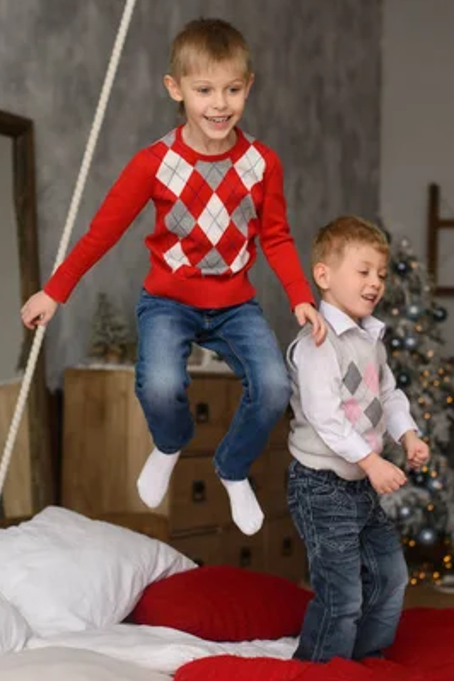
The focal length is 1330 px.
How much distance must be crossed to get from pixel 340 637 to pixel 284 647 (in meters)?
0.36

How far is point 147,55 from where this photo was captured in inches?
234

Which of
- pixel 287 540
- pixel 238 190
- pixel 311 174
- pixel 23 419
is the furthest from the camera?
pixel 311 174

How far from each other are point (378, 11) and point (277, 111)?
1862mm

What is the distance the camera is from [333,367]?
3056 millimetres

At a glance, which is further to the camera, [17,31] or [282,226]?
[17,31]

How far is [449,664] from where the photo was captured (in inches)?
126

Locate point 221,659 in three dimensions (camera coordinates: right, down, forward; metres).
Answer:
(-0.01, 0.66, 2.75)

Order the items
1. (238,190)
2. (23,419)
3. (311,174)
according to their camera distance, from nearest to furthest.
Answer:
(238,190) → (23,419) → (311,174)

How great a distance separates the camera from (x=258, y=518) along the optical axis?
307cm

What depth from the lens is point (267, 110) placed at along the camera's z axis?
7.08m

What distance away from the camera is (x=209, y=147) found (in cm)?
285

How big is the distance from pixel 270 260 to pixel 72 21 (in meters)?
2.71

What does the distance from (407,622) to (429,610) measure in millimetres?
191

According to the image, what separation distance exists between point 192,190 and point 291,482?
80 cm

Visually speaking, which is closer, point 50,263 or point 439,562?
point 50,263

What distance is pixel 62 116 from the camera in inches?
207

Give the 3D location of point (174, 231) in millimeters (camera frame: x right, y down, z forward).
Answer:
(-113, -237, 2868)

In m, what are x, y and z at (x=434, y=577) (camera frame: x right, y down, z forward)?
(1.08, 1.24, 6.95)

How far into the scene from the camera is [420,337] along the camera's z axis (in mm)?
7120

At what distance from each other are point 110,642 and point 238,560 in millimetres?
2555

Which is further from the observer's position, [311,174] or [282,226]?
[311,174]

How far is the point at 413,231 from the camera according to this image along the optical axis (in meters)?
8.60
